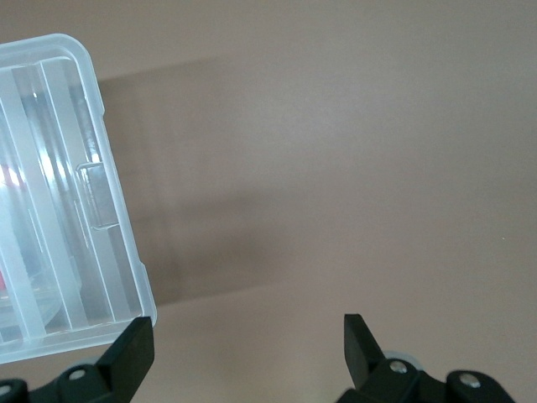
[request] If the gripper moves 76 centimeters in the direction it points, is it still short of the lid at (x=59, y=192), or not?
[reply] Nope
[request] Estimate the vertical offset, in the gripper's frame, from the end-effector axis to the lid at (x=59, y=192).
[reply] 3.9 centimeters up
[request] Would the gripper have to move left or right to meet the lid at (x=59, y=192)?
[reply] Left
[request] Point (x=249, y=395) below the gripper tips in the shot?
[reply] Yep
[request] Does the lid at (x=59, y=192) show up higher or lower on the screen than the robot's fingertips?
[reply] Higher
